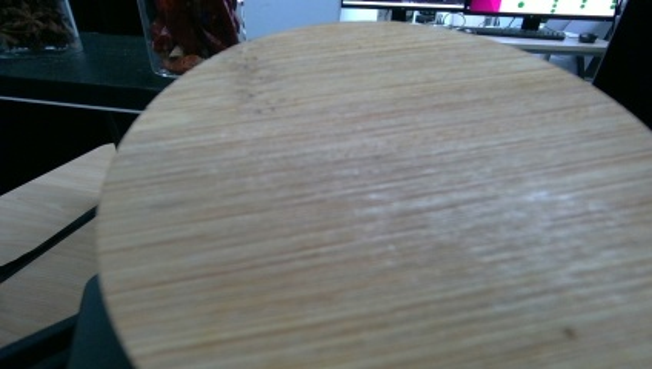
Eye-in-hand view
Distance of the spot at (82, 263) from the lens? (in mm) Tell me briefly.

I'd estimate 295 millimeters.

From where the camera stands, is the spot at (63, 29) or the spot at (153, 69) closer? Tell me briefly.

The spot at (153, 69), I think.

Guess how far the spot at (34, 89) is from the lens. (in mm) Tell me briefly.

The depth is 169 millimeters.

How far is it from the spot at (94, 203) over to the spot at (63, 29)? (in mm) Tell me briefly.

Approximately 222 millimeters.

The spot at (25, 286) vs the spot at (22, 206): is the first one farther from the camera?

No

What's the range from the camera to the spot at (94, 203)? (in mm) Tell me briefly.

It's roughly 385 millimeters from the lens.

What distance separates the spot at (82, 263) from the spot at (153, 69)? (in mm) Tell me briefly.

It's about 209 millimeters.

